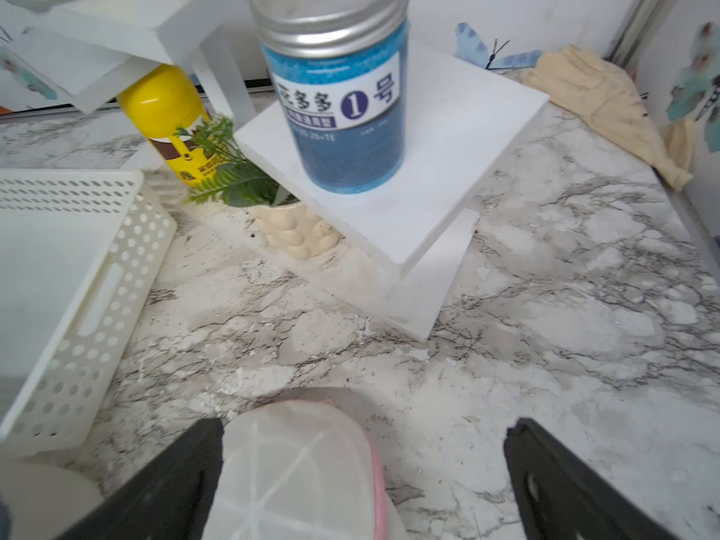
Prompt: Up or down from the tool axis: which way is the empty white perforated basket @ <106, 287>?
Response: In the tool frame, pointing straight at the empty white perforated basket @ <106, 287> requires the gripper to move down.

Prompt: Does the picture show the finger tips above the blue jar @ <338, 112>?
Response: Nope.

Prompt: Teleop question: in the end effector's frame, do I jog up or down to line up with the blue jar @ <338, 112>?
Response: In gripper coordinates, pointing straight at the blue jar @ <338, 112> requires the gripper to move up.

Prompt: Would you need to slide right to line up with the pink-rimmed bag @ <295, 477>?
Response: nope

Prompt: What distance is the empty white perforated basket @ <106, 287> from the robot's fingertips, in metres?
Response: The separation between the fingertips and the empty white perforated basket @ <106, 287> measures 0.311 metres.

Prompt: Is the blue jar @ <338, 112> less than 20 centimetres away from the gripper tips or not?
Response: yep

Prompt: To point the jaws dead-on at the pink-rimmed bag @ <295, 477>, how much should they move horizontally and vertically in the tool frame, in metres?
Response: To line the gripper up with the pink-rimmed bag @ <295, 477> in its own frame, it should move 0.042 metres left and 0.125 metres down.

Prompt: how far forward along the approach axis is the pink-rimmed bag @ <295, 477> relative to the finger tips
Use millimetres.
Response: Ignoring sideways offset, the pink-rimmed bag @ <295, 477> is ahead of the fingertips along the gripper's axis by 63 millimetres.

